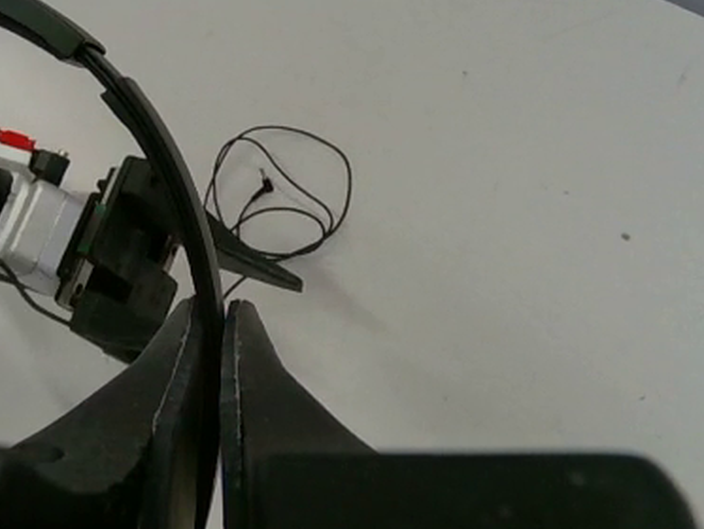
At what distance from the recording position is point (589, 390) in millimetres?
525

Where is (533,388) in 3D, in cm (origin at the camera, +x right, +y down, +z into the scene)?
(12.2, 8.4, 53.0)

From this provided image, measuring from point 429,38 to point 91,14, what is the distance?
15.64 inches

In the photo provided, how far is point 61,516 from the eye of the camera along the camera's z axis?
0.032 meters

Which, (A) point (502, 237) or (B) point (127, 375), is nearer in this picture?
(B) point (127, 375)

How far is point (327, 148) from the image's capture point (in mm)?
663

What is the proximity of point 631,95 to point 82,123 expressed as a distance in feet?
1.688

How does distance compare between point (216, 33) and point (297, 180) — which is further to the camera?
point (216, 33)

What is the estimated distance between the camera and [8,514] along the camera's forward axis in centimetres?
3.2

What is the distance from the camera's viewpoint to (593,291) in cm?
55.9

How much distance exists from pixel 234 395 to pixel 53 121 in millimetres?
728

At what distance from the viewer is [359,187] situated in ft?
2.086

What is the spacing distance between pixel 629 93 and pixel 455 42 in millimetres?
160

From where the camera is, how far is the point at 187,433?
0.079 metres

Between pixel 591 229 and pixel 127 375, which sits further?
pixel 591 229

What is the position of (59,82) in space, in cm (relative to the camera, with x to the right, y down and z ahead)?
(-31.9, -19.9, 76.7)

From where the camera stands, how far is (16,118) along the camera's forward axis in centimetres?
75.1
